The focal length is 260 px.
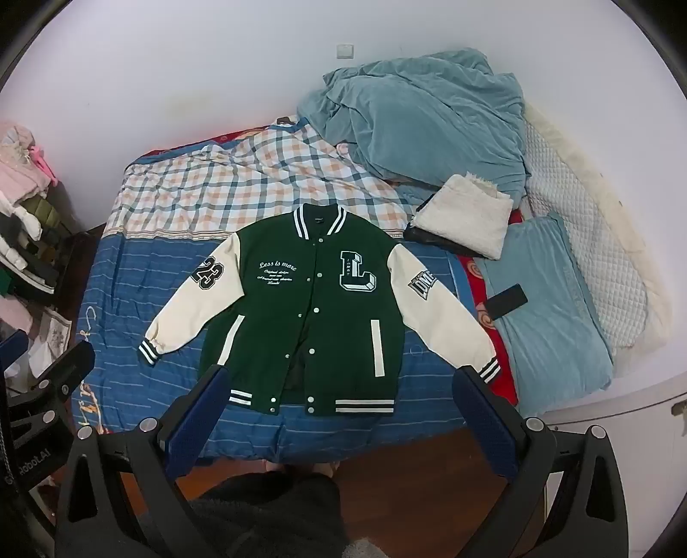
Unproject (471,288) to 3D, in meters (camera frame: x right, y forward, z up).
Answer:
(0.423, 0.792, 0.004)

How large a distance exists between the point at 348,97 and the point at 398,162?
1.279 feet

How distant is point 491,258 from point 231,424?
945 mm

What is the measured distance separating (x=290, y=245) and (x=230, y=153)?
2.204 feet

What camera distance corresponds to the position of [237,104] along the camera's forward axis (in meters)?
1.048

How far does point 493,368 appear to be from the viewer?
63.1 centimetres

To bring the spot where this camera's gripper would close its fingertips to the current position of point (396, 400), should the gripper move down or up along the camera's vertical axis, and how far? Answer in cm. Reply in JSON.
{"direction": "down", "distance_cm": 25.1}

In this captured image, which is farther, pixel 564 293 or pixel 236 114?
pixel 236 114

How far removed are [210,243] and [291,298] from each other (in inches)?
15.43

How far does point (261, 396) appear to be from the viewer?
61.3cm

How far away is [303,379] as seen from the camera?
2.106 feet

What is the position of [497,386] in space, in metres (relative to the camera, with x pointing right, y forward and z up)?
(0.451, 0.638, -0.280)

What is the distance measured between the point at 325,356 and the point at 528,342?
61.6cm

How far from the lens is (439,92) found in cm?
77.7

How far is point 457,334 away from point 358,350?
0.292 meters

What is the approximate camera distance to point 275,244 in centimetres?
83.1

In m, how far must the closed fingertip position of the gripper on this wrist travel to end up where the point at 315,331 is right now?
0.584

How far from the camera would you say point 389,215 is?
2.990ft

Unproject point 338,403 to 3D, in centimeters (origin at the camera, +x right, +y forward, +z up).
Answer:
(-0.8, 61.7, -28.2)

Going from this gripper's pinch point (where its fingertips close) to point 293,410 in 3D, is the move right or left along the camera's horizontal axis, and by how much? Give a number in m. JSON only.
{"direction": "left", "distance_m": 0.123}

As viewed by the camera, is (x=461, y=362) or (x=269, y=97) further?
(x=269, y=97)

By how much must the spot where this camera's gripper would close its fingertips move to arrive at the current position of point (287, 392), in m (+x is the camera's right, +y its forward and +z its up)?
(-0.140, 0.498, -0.224)

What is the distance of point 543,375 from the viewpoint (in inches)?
23.43

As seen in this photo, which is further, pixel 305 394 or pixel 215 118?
pixel 215 118

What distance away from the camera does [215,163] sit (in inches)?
40.88
